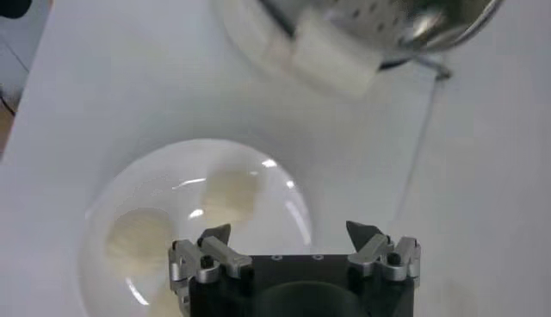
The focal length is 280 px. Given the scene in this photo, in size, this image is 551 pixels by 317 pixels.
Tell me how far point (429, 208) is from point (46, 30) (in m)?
0.601

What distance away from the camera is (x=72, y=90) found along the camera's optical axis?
33.7 cm

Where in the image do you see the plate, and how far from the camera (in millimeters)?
[103,207], 337 millimeters

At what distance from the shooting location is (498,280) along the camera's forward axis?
1.213 feet

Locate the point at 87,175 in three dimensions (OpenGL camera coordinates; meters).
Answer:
(-0.236, -0.014, -0.349)

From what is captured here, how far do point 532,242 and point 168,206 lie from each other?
1.534 feet

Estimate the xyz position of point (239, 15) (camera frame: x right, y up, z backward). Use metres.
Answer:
(-0.053, 0.208, -0.396)

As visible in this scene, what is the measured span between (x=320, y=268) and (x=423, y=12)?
0.318 meters

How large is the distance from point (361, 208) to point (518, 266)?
0.721 ft

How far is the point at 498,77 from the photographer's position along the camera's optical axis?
1.876 ft

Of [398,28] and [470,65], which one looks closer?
[398,28]

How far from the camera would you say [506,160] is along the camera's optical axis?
0.404 metres

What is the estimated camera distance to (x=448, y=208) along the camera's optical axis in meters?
0.458

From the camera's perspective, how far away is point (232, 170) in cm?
40.0

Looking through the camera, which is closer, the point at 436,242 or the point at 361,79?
the point at 361,79

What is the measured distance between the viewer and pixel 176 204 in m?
0.385

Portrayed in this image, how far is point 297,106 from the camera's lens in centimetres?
44.1

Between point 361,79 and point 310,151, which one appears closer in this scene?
point 361,79
